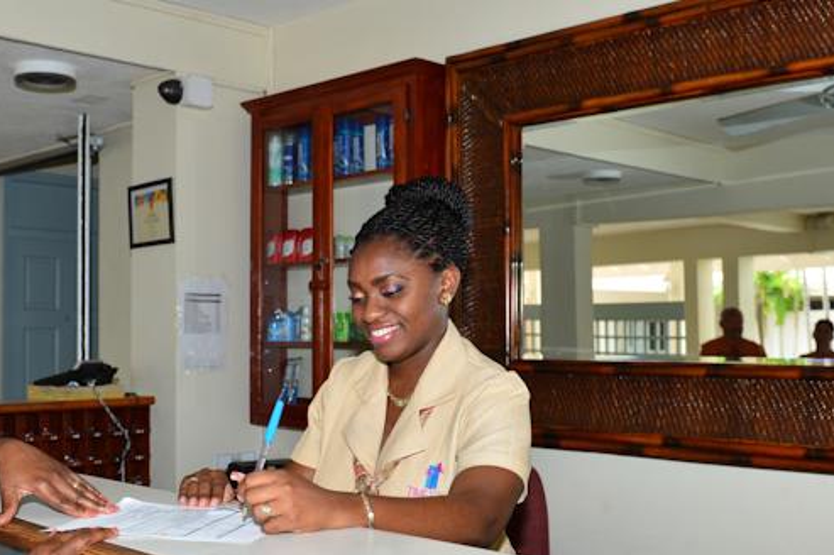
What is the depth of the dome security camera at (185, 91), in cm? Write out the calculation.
Opposite edges: (156, 90), (214, 90)
Physical size ≈ 23.9 cm
Size in pixels = 214 - 156 = 58 px
Focal length ≈ 1040 px
Depth = focal length * physical size / size in pixels = 1040 * 23.9 / 58 = 428.6 cm
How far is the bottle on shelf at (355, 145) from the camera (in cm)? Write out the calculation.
Opposite edges: (356, 121), (356, 173)
Physical size ≈ 20.6 cm
Size in pixels = 173 - 121 = 52 px
Depth = focal length * physical size / size in pixels = 1040 * 20.6 / 52 = 412.0 cm
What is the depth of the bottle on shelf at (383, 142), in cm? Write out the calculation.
Opposite edges: (384, 115), (385, 169)
Physical size ≈ 21.0 cm
Size in pixels = sqrt((385 - 384)^2 + (169 - 115)^2) = 54 px
Depth = focal length * physical size / size in pixels = 1040 * 21.0 / 54 = 404.4 cm
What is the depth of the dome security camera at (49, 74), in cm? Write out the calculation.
Opposite edges: (12, 76), (77, 76)
Physical size ≈ 27.5 cm
Size in pixels = 77 - 12 = 65 px
Depth = focal length * physical size / size in pixels = 1040 * 27.5 / 65 = 440.0 cm
